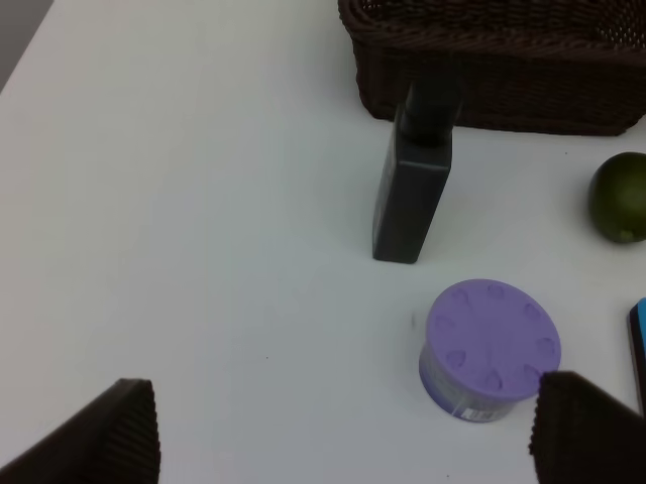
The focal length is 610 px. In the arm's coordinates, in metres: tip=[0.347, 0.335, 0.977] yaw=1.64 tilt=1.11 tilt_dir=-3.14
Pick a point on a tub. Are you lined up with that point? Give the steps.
Tub: pixel (493, 347)
Spot straight below the gripper: below the picture
Error right in the picture ≈ 0.115 m
Error up in the picture ≈ 0.122 m
Picture right, in the arm's axes = (cos(yaw), sin(yaw)) = (cos(1.64), sin(1.64)) = (-0.069, 0.998)
Picture up, in the arm's axes = (-sin(yaw), cos(yaw)) = (-0.998, -0.069)
Move = error right × picture right + error up × picture up = 0.115 × (-0.069, 0.998) + 0.122 × (-0.998, -0.069) = (-0.130, 0.106) m
Goal = tip + move = (0.347, 0.335) + (-0.130, 0.106) = (0.217, 0.441) m
Length of the move = √((-0.130)² + 0.106²) = 0.168 m
Lined up (within 0.02 m)? 0.168 ≥ 0.02, so no
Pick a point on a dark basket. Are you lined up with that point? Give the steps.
Dark basket: pixel (485, 92)
Spot straight below the gripper: below the picture
Error right in the picture ≈ 0.144 m
Error up in the picture ≈ 0.346 m
Picture right, in the arm's axes = (cos(yaw), sin(yaw)) = (cos(1.64), sin(1.64)) = (-0.069, 0.998)
Picture up, in the arm's axes = (-sin(yaw), cos(yaw)) = (-0.998, -0.069)
Move = error right × picture right + error up × picture up = 0.144 × (-0.069, 0.998) + 0.346 × (-0.998, -0.069) = (-0.355, 0.120) m
Goal = tip + move = (0.347, 0.335) + (-0.355, 0.120) = (-0.008, 0.455) m
Length of the move = √((-0.355)² + 0.120²) = 0.375 m
Lined up (within 0.02 m)? 0.375 ≥ 0.02, so no
